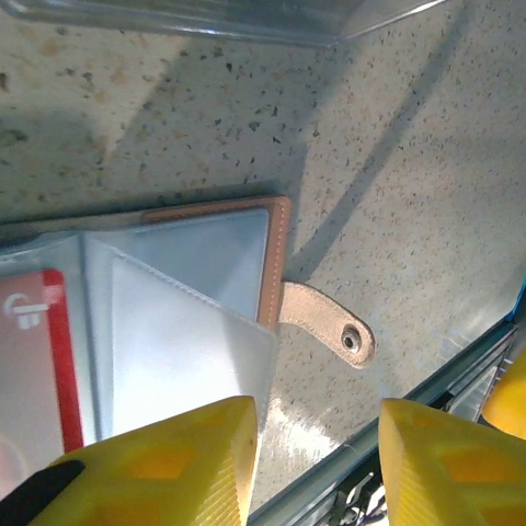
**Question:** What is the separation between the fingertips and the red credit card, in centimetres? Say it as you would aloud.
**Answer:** eight centimetres

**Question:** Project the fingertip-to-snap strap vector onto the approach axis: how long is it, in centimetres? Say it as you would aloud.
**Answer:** eight centimetres

